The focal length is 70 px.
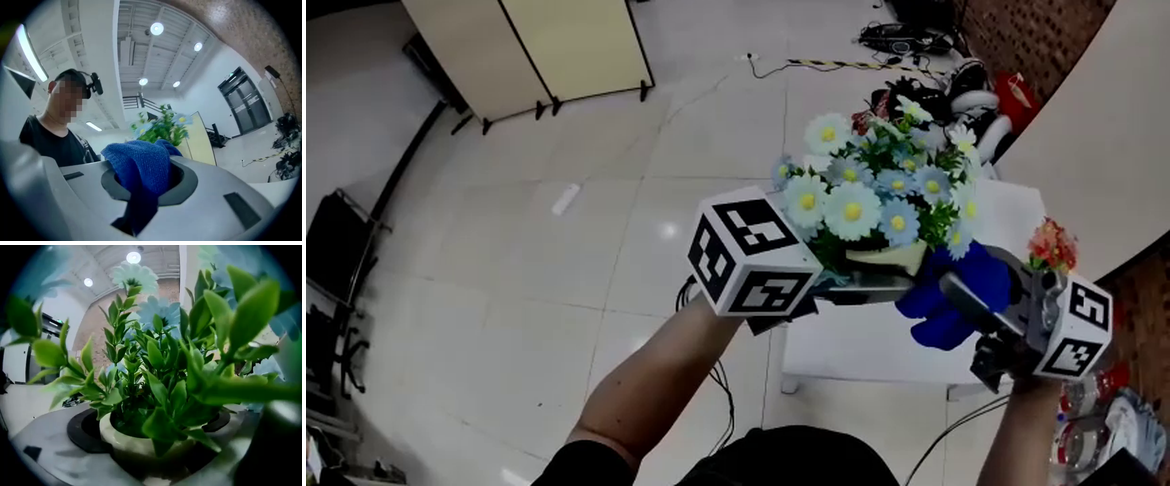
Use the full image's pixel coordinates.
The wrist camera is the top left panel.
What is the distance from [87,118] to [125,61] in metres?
3.901

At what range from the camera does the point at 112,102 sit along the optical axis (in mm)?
1773

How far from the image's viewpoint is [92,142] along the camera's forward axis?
10.775ft

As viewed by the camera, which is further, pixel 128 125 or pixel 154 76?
pixel 154 76

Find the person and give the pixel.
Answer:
(51, 127)

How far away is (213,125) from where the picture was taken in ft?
9.810

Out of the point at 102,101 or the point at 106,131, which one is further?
the point at 106,131

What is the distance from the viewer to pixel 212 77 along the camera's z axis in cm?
343.2

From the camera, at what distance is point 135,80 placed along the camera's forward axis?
16.857ft

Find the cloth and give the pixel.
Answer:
(141, 162)

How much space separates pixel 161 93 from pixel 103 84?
5.399m

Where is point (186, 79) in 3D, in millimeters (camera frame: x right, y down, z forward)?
(3023, -3399, 5367)

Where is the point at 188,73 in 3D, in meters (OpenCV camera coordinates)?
(3.118, -3.758, 4.995)

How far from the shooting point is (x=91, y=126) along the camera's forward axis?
253.2cm

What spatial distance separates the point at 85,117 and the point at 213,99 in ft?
23.716

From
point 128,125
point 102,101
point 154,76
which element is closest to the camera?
point 102,101

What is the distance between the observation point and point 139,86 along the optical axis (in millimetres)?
5727

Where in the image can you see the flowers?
(162,125)

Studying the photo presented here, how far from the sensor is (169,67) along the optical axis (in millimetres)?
4565

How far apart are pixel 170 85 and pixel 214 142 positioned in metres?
5.794
